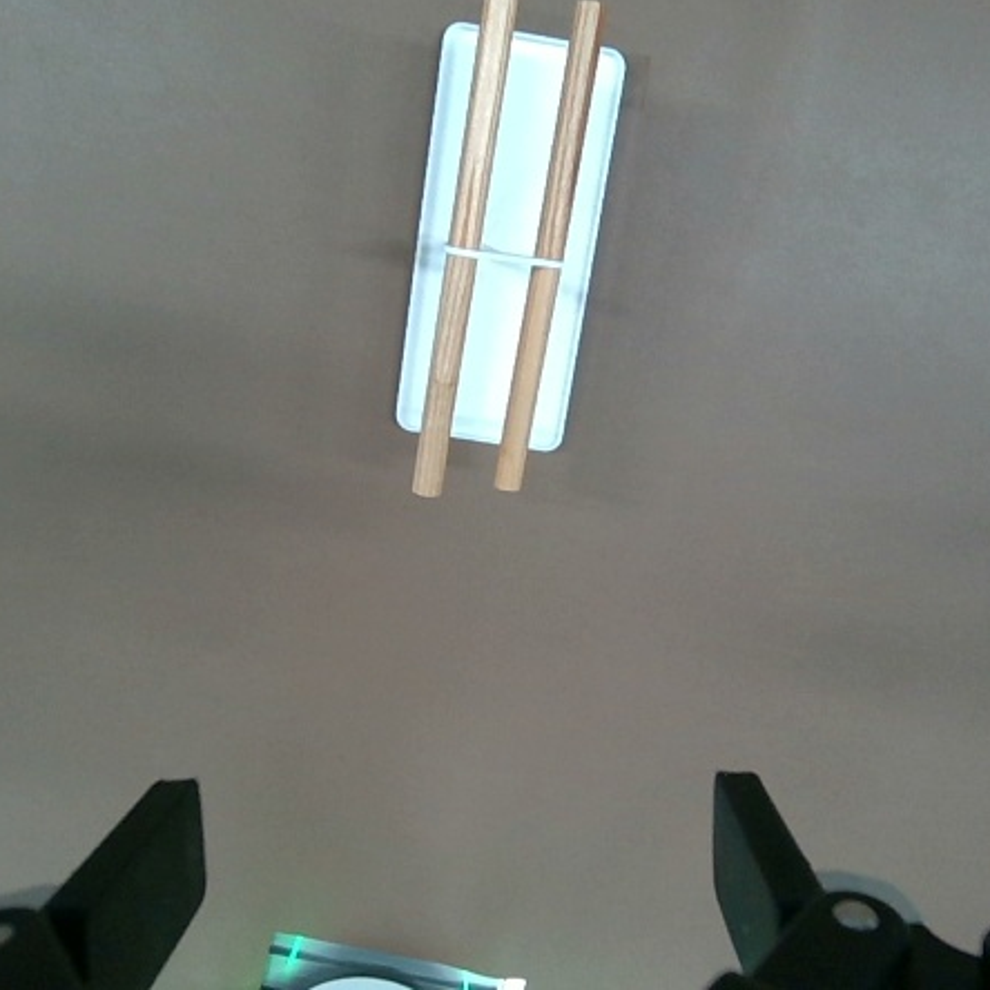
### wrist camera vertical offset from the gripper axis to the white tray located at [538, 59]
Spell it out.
up by twenty-six centimetres

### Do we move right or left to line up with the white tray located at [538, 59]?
right

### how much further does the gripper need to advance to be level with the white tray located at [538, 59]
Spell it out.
thirty-five centimetres

